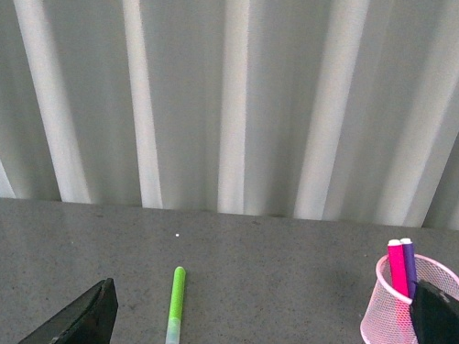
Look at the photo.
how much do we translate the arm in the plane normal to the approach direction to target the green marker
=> 7.4 cm left and 25.7 cm down
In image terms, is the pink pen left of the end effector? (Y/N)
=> N
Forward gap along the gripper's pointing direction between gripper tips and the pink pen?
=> 22.6 cm
